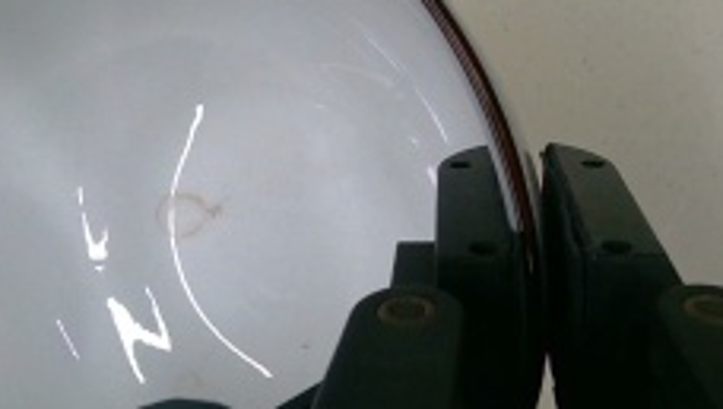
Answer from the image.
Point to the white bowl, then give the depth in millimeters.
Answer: x=42, y=220, 197 mm
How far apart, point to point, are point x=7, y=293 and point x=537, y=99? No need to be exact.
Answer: Approximately 148 mm.
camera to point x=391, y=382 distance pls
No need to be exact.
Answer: Approximately 67 mm.
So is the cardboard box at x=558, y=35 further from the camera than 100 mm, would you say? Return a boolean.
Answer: Not in this picture.
